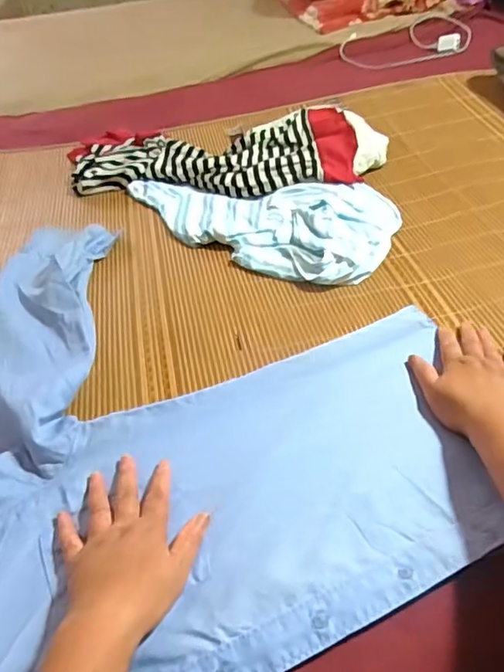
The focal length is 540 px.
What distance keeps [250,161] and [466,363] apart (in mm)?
535

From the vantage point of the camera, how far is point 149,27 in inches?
63.31

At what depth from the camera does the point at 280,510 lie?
0.486 meters

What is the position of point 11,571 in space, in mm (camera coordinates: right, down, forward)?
(-208, 204, 467)

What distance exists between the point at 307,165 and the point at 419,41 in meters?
0.726

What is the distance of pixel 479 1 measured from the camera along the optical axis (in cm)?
142.3

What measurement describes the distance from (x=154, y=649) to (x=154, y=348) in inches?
13.36

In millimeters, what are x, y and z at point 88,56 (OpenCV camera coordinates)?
(-459, -784, 1512)

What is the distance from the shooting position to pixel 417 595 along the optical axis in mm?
421

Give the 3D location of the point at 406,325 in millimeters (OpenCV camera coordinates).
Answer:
(188, -13, 654)

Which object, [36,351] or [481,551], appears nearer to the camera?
[481,551]

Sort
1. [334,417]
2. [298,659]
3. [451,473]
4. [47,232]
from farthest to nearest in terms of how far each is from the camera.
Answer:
1. [47,232]
2. [334,417]
3. [451,473]
4. [298,659]

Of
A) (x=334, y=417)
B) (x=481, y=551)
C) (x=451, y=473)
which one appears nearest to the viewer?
(x=481, y=551)

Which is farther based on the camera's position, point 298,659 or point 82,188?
point 82,188

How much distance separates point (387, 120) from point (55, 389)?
846mm

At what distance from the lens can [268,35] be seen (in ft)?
4.844

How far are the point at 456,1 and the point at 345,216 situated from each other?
104.0 cm

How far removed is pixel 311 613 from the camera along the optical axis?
16.29 inches

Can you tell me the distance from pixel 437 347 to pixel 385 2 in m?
1.260

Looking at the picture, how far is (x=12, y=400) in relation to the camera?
1.806 ft

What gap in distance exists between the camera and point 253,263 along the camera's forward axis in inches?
29.96

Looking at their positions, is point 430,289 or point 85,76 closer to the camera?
point 430,289

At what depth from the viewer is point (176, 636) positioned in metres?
0.409
